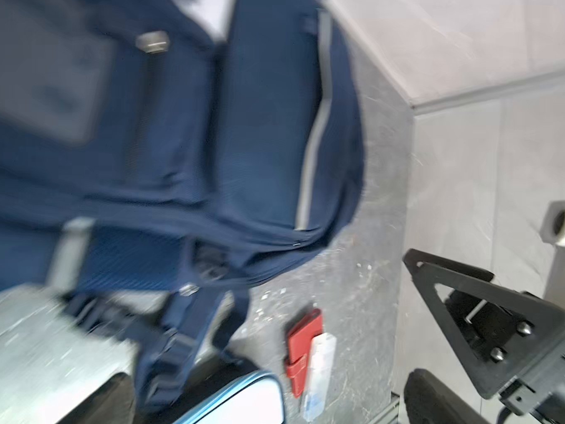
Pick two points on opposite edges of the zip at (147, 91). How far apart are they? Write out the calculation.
Actual size ~ 7.9 cm
Edge pixels: (142, 155), (153, 31)
Size in the image = sqrt((153 - 142)**2 + (155 - 31)**2) = 124 px
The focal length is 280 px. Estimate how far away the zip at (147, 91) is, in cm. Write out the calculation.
Distance from the camera = focal length * actual size / size in the image = 280 * 7.9 / 124 = 17.8 cm
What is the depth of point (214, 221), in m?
0.234
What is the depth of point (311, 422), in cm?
46.1
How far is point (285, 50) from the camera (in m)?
0.274
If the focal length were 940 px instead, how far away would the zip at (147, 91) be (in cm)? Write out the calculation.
Distance from the camera = focal length * actual size / size in the image = 940 * 7.9 / 124 = 59.9 cm
